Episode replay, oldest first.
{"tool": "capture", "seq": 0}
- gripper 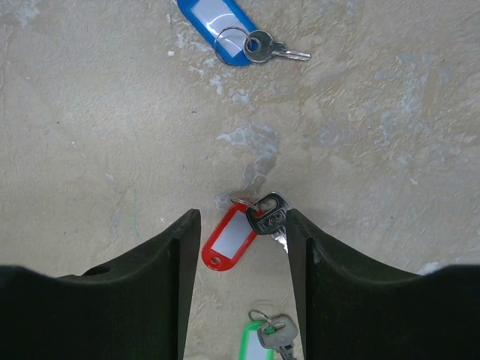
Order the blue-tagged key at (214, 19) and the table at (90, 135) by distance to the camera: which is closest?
The blue-tagged key
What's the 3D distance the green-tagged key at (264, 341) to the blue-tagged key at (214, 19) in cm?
19.0cm
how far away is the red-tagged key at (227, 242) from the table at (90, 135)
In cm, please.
10.0cm
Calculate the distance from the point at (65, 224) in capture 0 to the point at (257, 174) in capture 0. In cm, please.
12.7cm
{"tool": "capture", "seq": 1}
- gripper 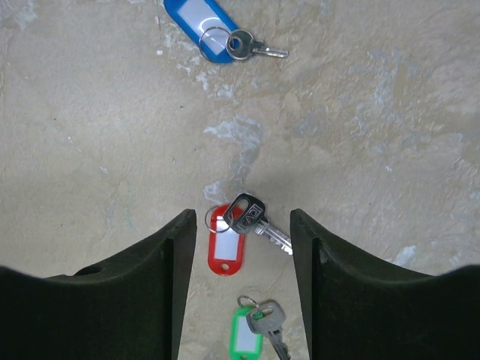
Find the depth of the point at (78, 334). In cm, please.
5.2cm
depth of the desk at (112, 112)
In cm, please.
17.3cm
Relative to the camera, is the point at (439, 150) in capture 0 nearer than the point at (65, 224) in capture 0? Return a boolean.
True
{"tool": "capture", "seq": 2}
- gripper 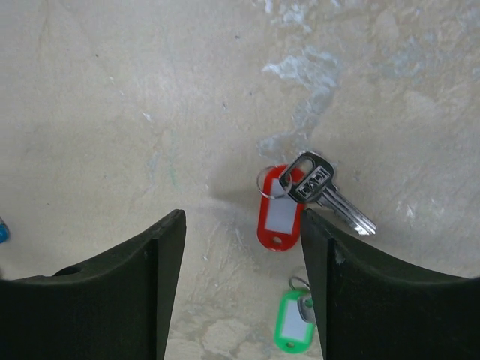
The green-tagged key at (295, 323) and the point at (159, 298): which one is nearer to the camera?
The point at (159, 298)
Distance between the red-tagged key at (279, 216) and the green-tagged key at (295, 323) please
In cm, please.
6.9cm
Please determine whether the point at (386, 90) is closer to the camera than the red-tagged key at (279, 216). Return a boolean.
True
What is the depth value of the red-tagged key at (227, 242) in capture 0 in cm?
17.5cm
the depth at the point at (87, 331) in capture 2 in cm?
6.1cm
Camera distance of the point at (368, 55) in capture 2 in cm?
12.0cm
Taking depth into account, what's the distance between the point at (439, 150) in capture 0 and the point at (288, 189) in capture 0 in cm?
8.0cm
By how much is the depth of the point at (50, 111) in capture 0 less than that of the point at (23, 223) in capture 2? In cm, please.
6.0cm
